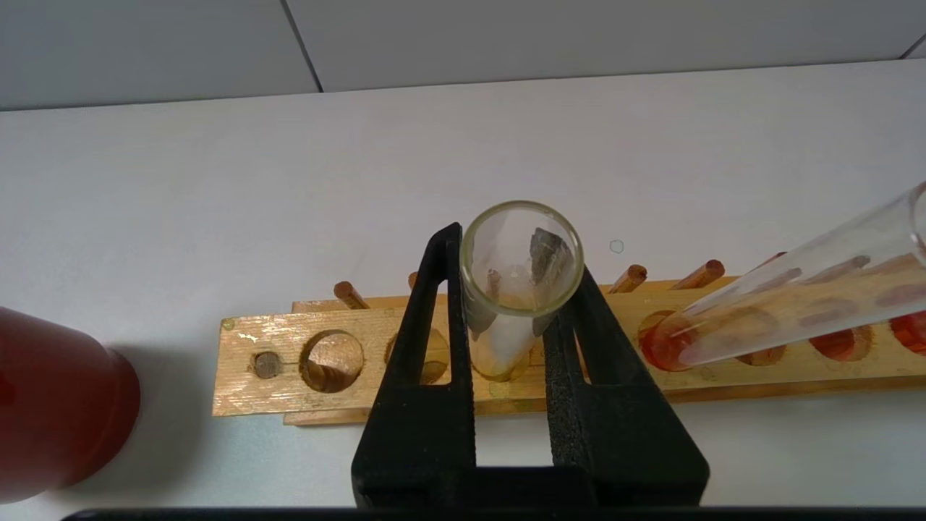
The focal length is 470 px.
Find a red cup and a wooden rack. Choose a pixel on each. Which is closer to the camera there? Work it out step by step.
Red cup: at (57, 412), depth ≈ 19.2 cm
Wooden rack: at (238, 375), depth ≈ 16.4 cm
Comparison: 16.4 < 19.2
Closer to the camera: wooden rack
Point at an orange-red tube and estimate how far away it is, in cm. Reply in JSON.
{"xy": [796, 297], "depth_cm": 9.5}
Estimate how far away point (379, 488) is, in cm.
6.9
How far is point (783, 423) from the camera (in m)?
0.236
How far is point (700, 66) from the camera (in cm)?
32.3
